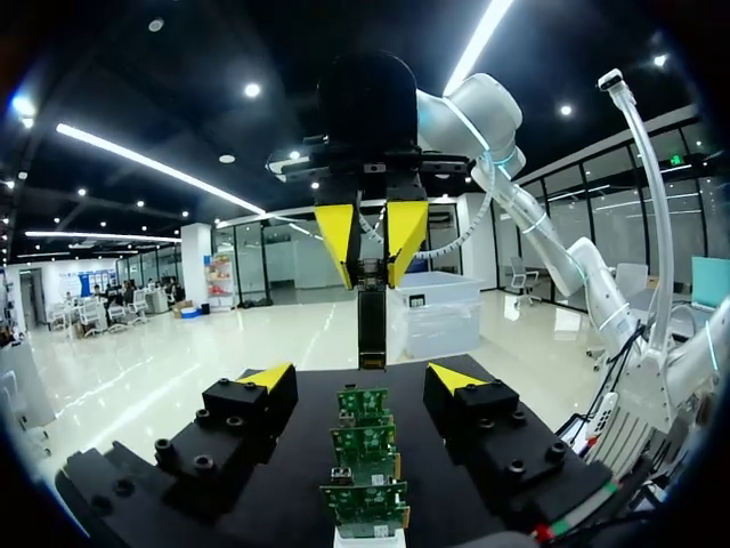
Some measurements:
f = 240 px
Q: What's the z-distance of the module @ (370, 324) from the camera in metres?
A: Approximately 0.12 metres.
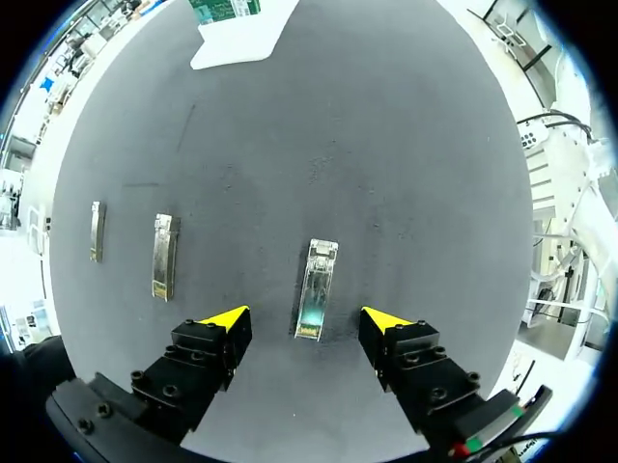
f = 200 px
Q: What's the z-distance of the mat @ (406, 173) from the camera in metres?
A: Approximately 0.11 metres.
